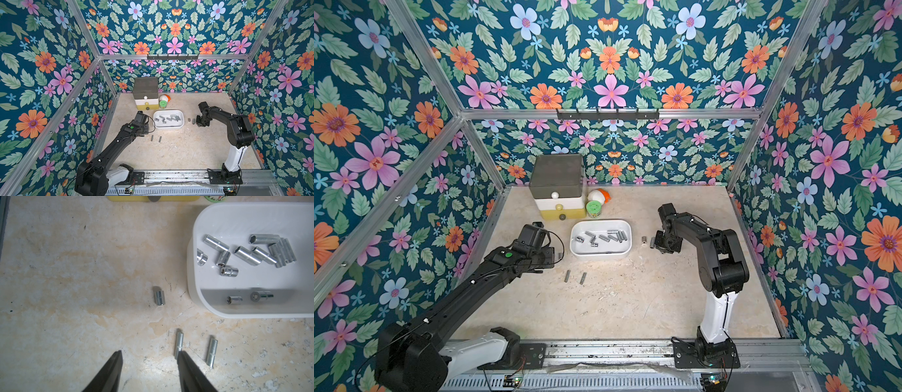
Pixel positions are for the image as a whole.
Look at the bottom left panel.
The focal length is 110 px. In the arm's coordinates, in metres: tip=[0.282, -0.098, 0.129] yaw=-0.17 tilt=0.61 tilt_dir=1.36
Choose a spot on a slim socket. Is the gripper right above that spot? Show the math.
Slim socket: pixel (179, 341)
Going straight down, the gripper lands at: (151, 331)
Error right in the picture ≈ 0.052 m
Error up in the picture ≈ -0.017 m
Picture right, in the arm's axes = (cos(yaw), sin(yaw)) = (cos(-0.17), sin(-0.17)) = (0.986, -0.169)
Picture up, in the arm's axes = (-sin(yaw), cos(yaw)) = (0.169, 0.986)
Move = error right × picture right + error up × picture up = 0.052 × (0.986, -0.169) + (-0.017) × (0.169, 0.986) = (0.048, -0.026) m
Target = tip + move = (0.282, -0.098) + (0.048, -0.026) = (0.330, -0.124) m
Distance to move = √(0.048² + (-0.026)²) = 0.055 m
Lined up (within 0.02 m)? 0.055 ≥ 0.02, so no
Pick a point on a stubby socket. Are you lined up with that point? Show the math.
Stubby socket: pixel (160, 298)
Going straight down, the gripper lands at: (151, 331)
Error right in the picture ≈ 0.016 m
Error up in the picture ≈ 0.060 m
Picture right, in the arm's axes = (cos(yaw), sin(yaw)) = (cos(-0.17), sin(-0.17)) = (0.986, -0.169)
Picture up, in the arm's axes = (-sin(yaw), cos(yaw)) = (0.169, 0.986)
Move = error right × picture right + error up × picture up = 0.016 × (0.986, -0.169) + 0.060 × (0.169, 0.986) = (0.026, 0.056) m
Target = tip + move = (0.282, -0.098) + (0.026, 0.056) = (0.308, -0.042) m
Distance to move = √(0.026² + 0.056²) = 0.062 m
Lined up (within 0.02 m)? 0.062 ≥ 0.02, so no
